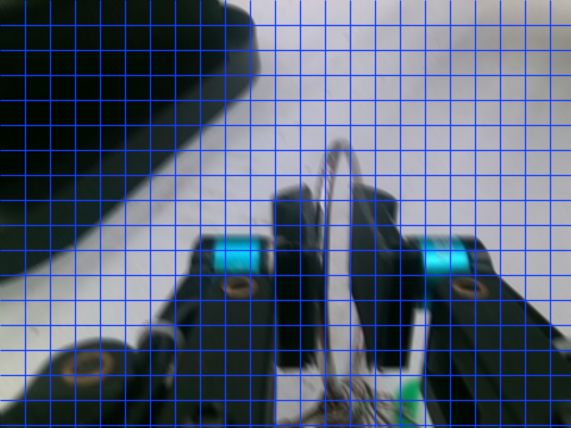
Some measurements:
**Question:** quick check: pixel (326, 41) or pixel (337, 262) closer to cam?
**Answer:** pixel (337, 262)

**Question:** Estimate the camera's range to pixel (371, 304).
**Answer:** 0.088m

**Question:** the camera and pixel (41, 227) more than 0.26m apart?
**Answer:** no

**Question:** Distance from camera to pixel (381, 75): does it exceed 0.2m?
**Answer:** yes

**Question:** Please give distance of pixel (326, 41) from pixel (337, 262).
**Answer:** 0.227m

